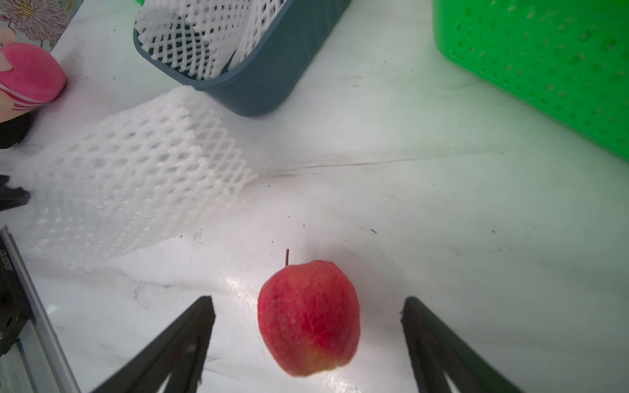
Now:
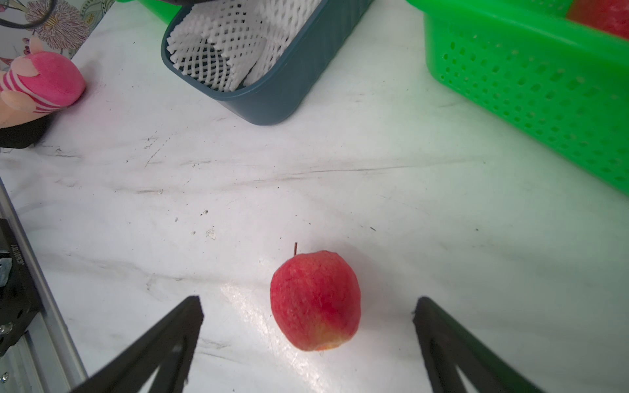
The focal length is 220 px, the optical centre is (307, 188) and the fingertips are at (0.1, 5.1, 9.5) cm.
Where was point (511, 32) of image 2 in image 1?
out of view
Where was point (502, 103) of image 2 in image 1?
[527, 82]
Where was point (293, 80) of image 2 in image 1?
[281, 62]
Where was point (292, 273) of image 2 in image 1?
[280, 290]
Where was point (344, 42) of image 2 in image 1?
[340, 17]
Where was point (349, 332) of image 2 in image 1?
[346, 357]
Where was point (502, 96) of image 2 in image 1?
[527, 73]
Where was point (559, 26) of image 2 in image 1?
out of view
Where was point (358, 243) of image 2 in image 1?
[357, 248]
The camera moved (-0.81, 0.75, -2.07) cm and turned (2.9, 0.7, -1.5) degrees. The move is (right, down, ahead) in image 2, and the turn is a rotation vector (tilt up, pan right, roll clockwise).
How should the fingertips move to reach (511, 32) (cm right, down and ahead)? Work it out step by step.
In image 1: out of view, so can't triangulate
Estimated depth ≈ 9.5 cm
Right of the camera ≈ 8.9 cm
Down from the camera ≈ -6.3 cm
From the fingertips = (right, down, depth) − fingertips = (8.9, -6.3, 9.5) − (0.1, 5.1, 9.5) = (8.8, -11.4, 0.0) cm
Would closing now pinch that exact spot? no
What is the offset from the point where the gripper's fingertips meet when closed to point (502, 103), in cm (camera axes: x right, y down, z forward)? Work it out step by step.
In image 1: (527, 82)
Lens distortion: small
With the camera's turn undone = (527, 82) rotated by (-2.9, -0.7, 1.5) degrees = (519, 102)
Disparity in x = 519 − 502 = 17 px
Pixels from centre = 519 − 307 = 212 px
Depth = (focal length × move right − pixels from centre × move ahead) ÷ disparity = (220 × (-0.81) − 212 × (-2.07)) ÷ 17 = (-178.2 − (-438.84)) ÷ 17 = 260.64 ÷ 17 = 15.3 cm
Right of the camera ≈ 13.6 cm
Down from the camera ≈ -5.5 cm
From the fingertips = (right, down, depth) − fingertips = (13.6, -5.5, 15.3) − (0.1, 5.1, 9.5) = (13.5, -10.6, 5.8) cm
Would closing now pinch that exact spot? no
